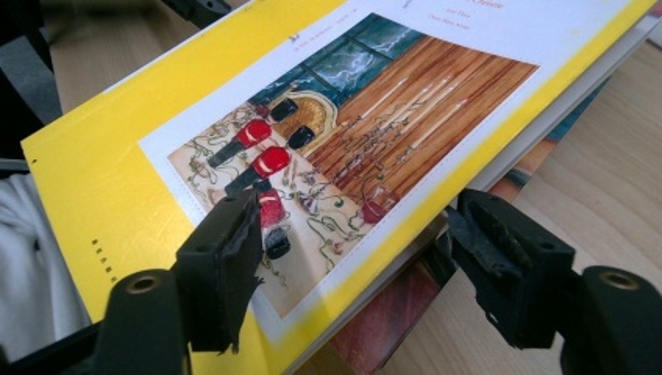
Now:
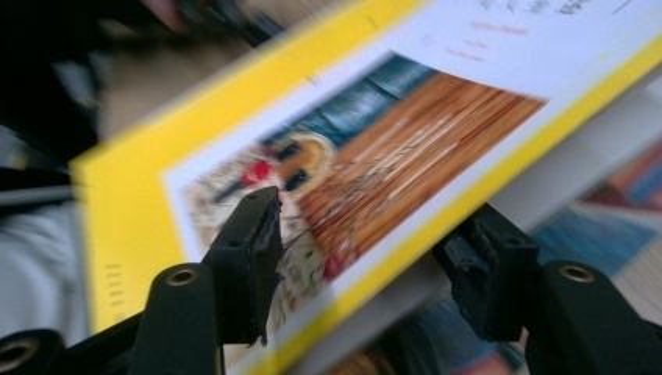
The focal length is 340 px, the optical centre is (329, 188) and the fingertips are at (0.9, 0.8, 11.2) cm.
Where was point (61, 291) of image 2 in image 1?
[30, 247]
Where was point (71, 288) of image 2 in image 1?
[41, 245]
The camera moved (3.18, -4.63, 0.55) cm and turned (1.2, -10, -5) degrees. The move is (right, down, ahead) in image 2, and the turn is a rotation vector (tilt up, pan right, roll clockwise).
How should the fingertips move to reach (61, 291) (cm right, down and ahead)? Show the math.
Match in image 1: (30, 247)
Lens distortion: small
With the camera's turn undone = (30, 247) rotated by (-1.2, 10, 5) degrees = (118, 226)
Parallax in y = 226 - 291 = -65 px
Pixels from centre = 226 - 188 = 38 px
Depth = (focal length * move down - pixels from centre * move ahead) / parallax = (340 * (-4.63) - 38 * 0.55) / (-65) = (-1574.2 - 20.9) / (-65) = -1595.1 / (-65) = 24.5 cm
Right of the camera ≈ -19.5 cm
Down from the camera ≈ 7.5 cm
Offset = (right, down, depth) - fingertips = (-19.5, 7.5, 24.5) - (0.9, 0.8, 11.2) = (-20.4, 6.7, 13.3) cm
Is that point where the fingertips would close? no
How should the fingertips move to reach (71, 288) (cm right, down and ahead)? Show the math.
Match in image 1: (41, 245)
Lens distortion: small
With the camera's turn undone = (41, 245) rotated by (-1.2, 10, 5) degrees = (126, 225)
Parallax in y = 225 - 288 = -63 px
Pixels from centre = 225 - 188 = 37 px
Depth = (focal length * move down - pixels from centre * move ahead) / parallax = (340 * (-4.63) - 37 * 0.55) / (-63) = (-1574.2 - 20.35) / (-63) = -1594.55 / (-63) = 25.3 cm
Right of the camera ≈ -19.5 cm
Down from the camera ≈ 7.5 cm
Offset = (right, down, depth) - fingertips = (-19.5, 7.5, 25.3) - (0.9, 0.8, 11.2) = (-20.4, 6.7, 14.1) cm
Is that point where the fingertips would close? no
